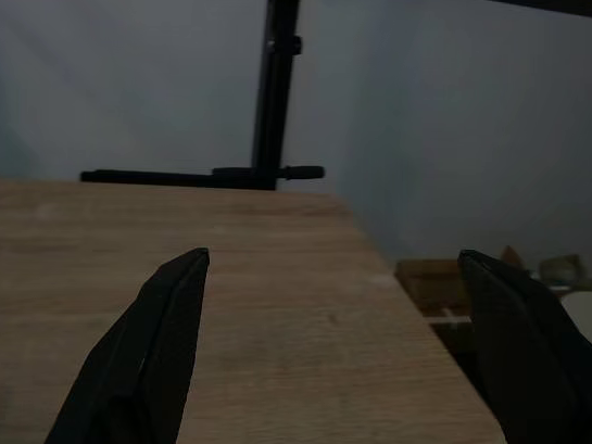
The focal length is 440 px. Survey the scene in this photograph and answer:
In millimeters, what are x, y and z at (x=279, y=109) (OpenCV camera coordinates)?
(-34, -237, 911)

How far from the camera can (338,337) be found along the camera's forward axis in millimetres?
373

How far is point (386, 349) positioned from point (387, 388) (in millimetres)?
42

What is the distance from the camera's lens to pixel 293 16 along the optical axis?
0.830 metres

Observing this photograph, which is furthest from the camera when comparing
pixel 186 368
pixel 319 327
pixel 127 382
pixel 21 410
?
pixel 319 327

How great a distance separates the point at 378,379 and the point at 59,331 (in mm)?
242

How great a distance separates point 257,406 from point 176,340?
24.1cm

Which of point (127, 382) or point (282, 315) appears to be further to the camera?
point (282, 315)

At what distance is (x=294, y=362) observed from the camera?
13.38 inches

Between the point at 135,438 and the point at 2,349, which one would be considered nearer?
the point at 135,438

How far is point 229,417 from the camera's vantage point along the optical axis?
11.33 inches

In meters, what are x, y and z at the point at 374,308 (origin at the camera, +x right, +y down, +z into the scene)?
(0.073, 0.080, 0.415)

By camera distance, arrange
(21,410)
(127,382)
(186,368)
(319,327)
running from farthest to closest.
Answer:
1. (319,327)
2. (21,410)
3. (186,368)
4. (127,382)

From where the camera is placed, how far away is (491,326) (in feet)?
0.302

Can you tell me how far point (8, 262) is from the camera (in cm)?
38.9

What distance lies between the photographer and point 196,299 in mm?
94

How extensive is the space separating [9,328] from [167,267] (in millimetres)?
302

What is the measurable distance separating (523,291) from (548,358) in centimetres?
1.6

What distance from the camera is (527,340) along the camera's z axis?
78 millimetres

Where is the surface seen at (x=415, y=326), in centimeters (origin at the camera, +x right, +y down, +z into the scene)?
(10.7, 9.3, 40.3)

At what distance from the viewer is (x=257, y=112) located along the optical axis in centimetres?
94.7

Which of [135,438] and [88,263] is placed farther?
[88,263]

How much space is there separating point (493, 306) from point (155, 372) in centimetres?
6.6
